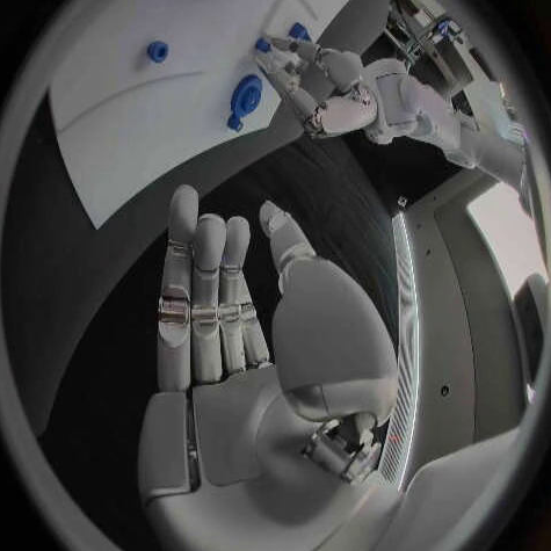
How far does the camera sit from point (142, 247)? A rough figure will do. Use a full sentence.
From the lens, point (142, 247) is about 23cm away.

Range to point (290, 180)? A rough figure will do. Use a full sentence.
The depth at point (290, 180) is 109cm.

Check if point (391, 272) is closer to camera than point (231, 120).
no

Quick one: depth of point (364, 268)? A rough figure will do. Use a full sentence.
Relative to the camera, point (364, 268) sits at a depth of 129cm.

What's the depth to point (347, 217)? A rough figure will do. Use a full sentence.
The distance from the camera to point (347, 217) is 138cm.

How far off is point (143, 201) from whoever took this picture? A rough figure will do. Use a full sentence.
Measured from the camera, point (143, 201) is 17cm away.

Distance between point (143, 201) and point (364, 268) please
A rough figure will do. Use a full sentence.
Taking depth into account, point (143, 201) and point (364, 268) are 151cm apart.

